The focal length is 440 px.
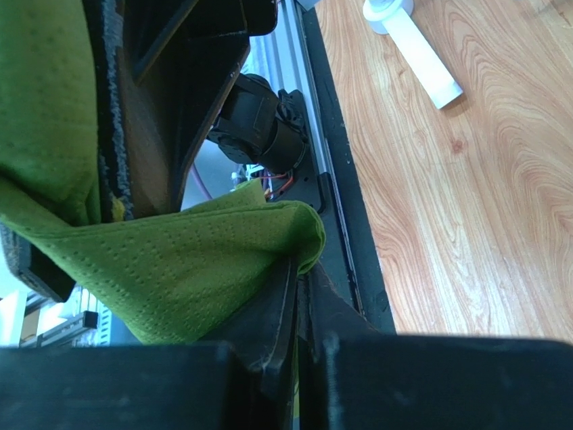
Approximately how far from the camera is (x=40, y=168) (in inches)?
2.56

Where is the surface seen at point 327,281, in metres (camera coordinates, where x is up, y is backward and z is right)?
(-0.018, -0.118, 0.011)

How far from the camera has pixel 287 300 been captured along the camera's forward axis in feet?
0.333

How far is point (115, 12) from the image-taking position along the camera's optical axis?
0.071 metres

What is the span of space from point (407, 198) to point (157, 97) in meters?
0.398

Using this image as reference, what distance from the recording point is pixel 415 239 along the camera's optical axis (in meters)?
0.442

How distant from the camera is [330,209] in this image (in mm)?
523

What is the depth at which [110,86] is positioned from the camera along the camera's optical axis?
73 millimetres

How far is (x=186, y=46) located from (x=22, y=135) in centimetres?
6.7

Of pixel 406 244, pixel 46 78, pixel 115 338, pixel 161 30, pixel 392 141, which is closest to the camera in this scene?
pixel 46 78

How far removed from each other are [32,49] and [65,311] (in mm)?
914

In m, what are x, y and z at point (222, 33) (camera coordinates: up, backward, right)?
(0.050, -0.121, -0.018)

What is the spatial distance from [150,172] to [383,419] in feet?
0.244

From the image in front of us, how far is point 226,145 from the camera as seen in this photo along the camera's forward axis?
48.3cm

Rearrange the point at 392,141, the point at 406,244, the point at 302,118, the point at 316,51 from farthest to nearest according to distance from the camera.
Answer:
the point at 316,51 → the point at 302,118 → the point at 392,141 → the point at 406,244

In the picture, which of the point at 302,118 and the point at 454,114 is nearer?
the point at 454,114

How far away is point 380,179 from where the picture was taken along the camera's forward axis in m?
0.493

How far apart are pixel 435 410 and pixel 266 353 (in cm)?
4.3

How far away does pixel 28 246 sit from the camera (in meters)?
0.072

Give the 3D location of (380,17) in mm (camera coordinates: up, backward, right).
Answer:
(243, -533, 116)

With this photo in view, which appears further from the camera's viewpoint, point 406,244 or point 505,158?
point 406,244

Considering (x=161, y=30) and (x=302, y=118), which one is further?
(x=302, y=118)

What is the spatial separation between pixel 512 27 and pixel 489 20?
3.0 centimetres
